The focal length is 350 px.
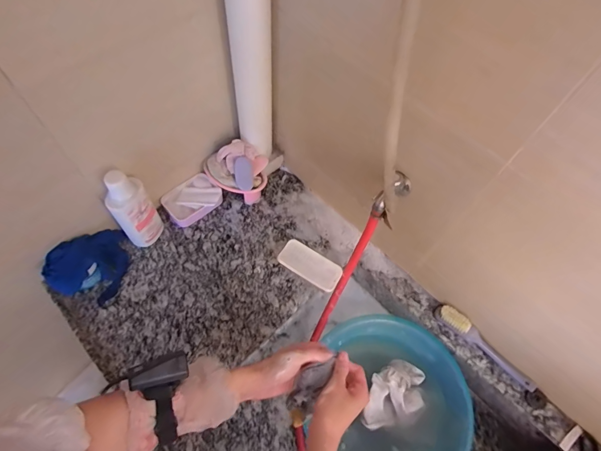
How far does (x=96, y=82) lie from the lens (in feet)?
1.81

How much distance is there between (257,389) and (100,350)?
1.244 ft

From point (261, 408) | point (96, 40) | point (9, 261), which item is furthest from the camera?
point (261, 408)

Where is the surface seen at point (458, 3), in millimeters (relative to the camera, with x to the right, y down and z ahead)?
(174, -245, 392)

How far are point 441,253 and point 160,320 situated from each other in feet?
1.92

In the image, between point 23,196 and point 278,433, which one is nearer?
point 23,196

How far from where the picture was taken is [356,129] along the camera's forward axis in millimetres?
765

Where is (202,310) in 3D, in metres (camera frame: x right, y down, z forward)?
(-0.208, 0.180, 0.748)

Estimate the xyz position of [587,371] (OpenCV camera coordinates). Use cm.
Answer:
(51.0, 25.9, 63.0)

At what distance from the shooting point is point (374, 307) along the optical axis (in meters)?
0.98

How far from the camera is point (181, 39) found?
1.984ft

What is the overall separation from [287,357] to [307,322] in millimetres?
412

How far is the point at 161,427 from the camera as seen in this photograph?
449mm

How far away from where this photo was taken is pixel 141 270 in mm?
780

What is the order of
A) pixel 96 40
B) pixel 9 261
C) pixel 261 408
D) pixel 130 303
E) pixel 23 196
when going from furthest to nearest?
1. pixel 261 408
2. pixel 130 303
3. pixel 9 261
4. pixel 23 196
5. pixel 96 40

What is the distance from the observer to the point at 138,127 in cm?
65.4

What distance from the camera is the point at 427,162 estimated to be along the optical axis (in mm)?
586

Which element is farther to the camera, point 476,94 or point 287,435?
point 287,435

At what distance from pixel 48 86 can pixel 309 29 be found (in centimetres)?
43.2

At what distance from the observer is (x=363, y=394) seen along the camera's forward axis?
530mm

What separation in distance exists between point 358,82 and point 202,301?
555mm

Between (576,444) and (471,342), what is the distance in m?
0.26

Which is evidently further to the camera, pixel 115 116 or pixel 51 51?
pixel 115 116
